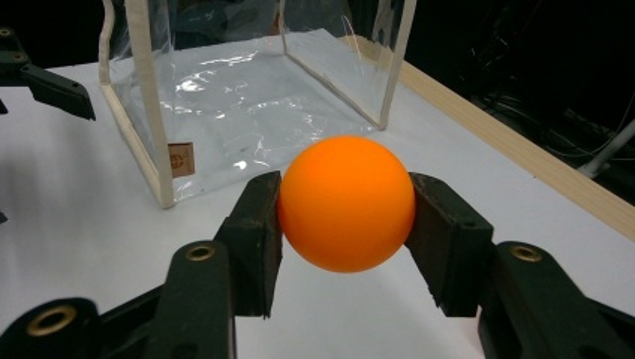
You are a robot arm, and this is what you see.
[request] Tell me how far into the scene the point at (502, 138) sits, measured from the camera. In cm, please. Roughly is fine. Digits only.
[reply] 43
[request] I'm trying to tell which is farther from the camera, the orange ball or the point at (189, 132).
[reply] point at (189, 132)
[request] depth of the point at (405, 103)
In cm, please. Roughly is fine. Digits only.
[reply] 42
